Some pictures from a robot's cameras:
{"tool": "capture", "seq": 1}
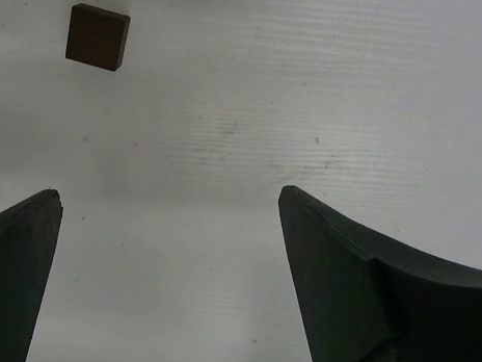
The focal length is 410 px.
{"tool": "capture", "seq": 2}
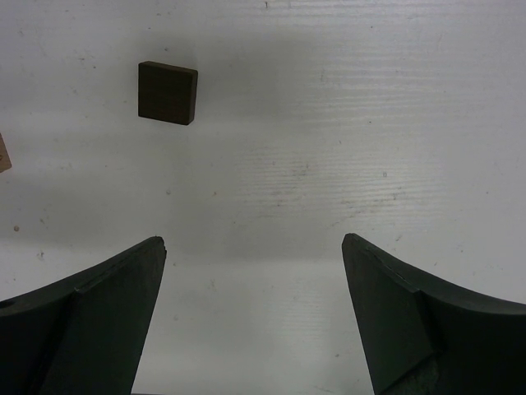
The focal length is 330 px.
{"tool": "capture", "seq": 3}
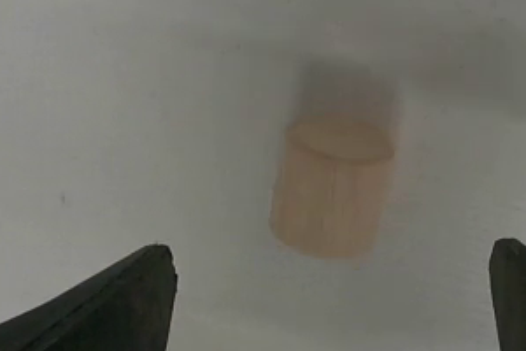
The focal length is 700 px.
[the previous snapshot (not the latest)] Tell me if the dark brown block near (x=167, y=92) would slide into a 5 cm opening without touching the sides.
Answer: Yes.
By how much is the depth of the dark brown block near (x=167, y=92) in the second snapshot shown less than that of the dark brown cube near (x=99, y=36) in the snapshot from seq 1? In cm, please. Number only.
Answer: 4.3
